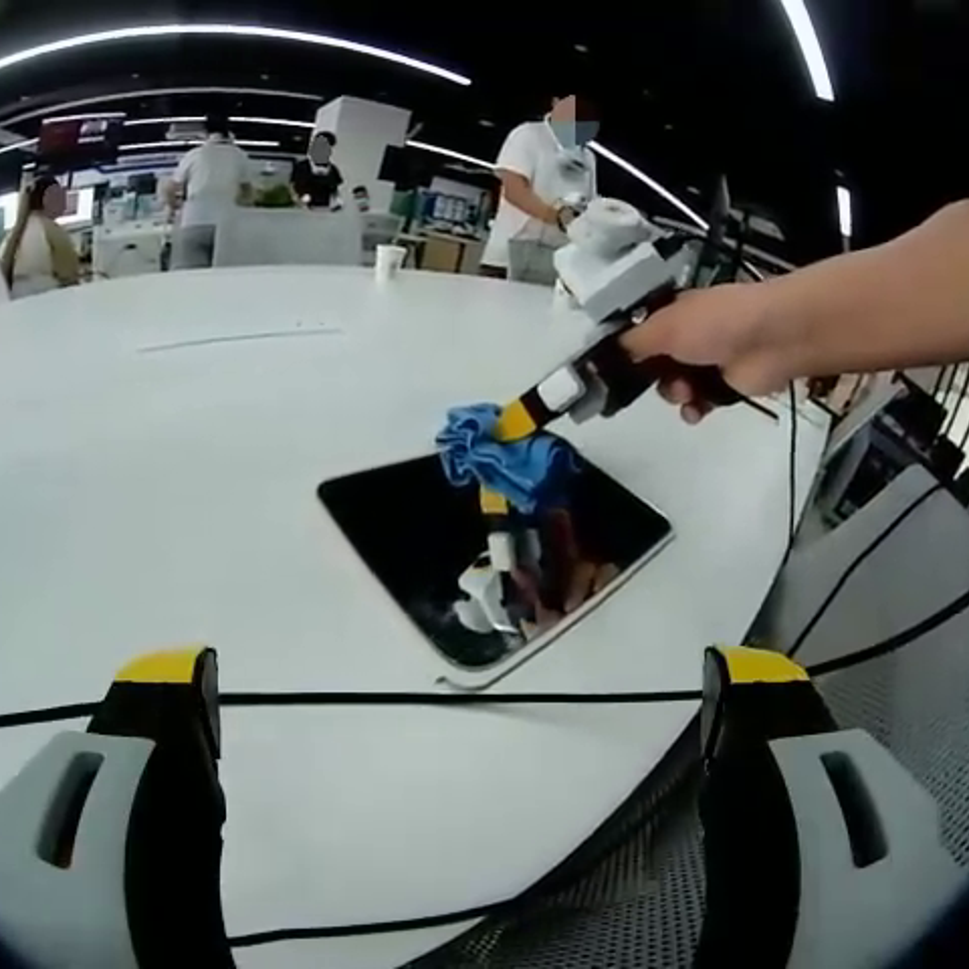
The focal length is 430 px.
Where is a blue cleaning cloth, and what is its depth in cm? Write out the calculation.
Position in the image: (529, 469)
Endpoints: (442, 428), (564, 491)
Size in pixels = sqrt((564 - 442)**2 + (491 - 428)**2) = 137 px
True size ~ 10.7 cm
Depth = focal length * true size / size in pixels = 430 * 10.7 / 137 = 33.6 cm
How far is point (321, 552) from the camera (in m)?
0.230
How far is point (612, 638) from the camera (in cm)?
22.2
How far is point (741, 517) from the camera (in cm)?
37.5
